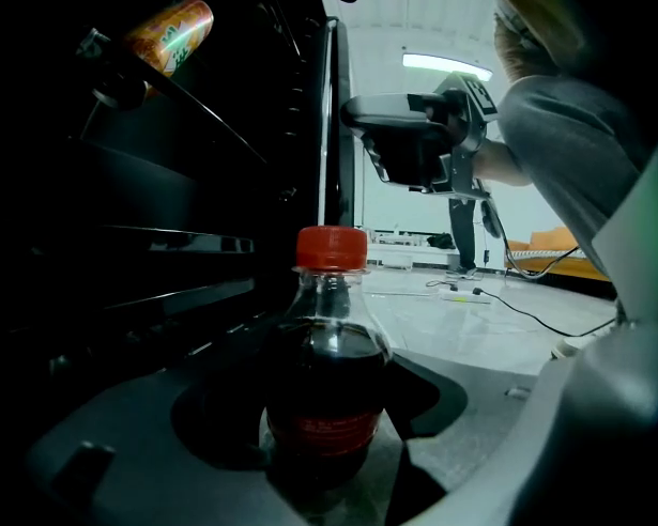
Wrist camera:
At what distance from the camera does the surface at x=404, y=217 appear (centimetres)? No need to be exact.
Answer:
Close to 293 centimetres.
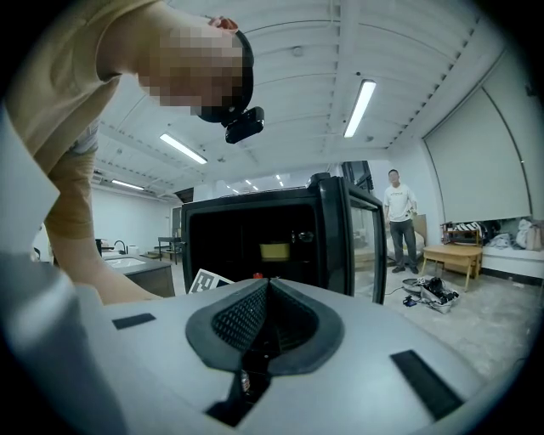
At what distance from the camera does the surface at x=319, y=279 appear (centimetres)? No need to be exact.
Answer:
Close to 24 centimetres.
